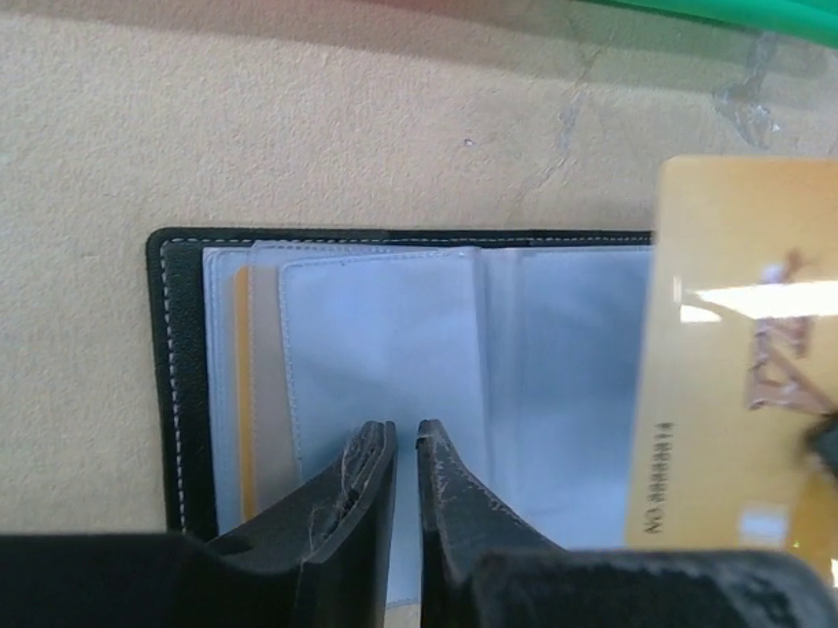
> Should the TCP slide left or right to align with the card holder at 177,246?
left
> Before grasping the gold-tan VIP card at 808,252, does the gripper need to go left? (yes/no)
no
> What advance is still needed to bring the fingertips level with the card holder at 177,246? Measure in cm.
2.2 centimeters
